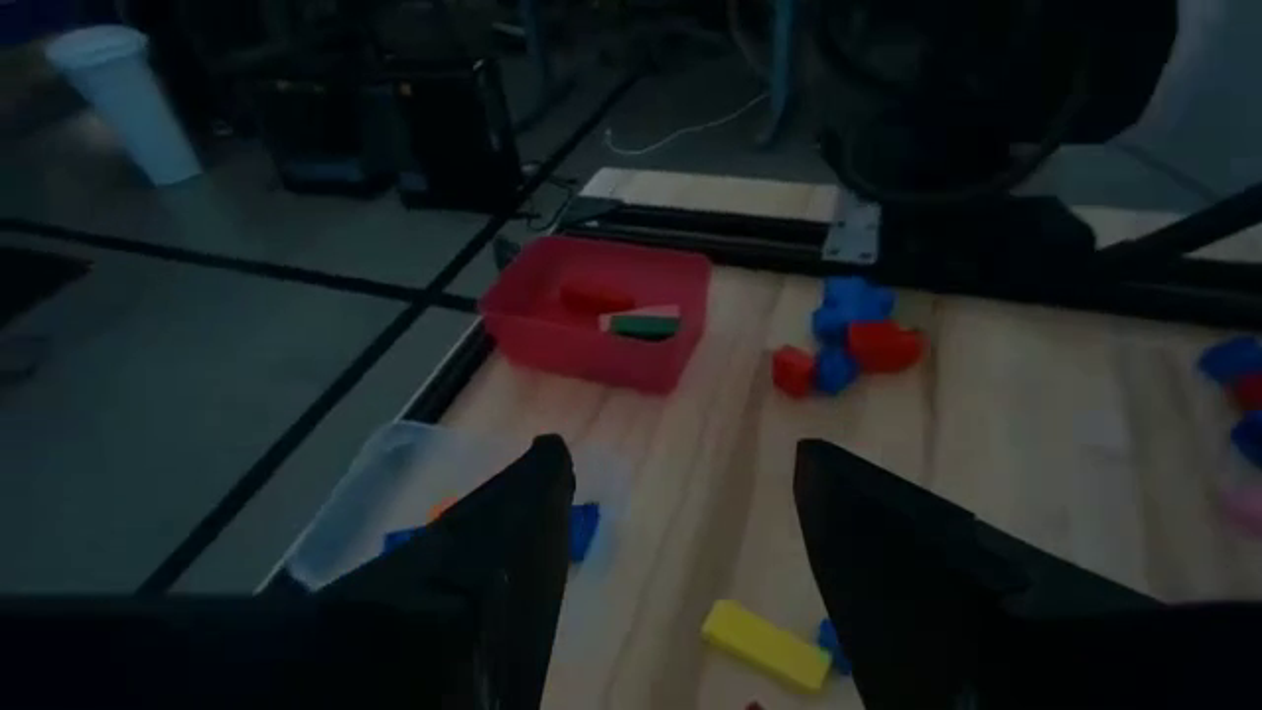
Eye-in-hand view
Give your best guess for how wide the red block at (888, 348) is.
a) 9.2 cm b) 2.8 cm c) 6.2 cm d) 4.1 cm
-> d
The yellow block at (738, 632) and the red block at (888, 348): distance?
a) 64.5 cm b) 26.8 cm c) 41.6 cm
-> b
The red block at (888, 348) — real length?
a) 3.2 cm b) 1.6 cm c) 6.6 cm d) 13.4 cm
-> c
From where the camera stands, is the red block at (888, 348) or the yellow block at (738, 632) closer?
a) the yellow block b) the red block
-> a
